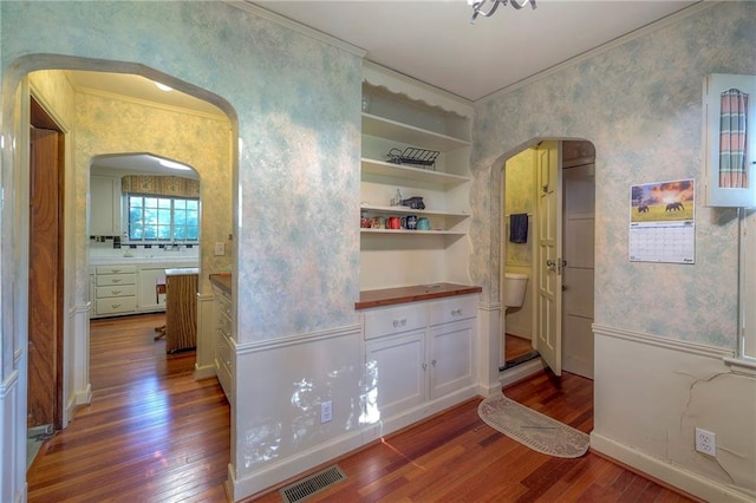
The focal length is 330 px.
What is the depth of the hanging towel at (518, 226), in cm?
412.9
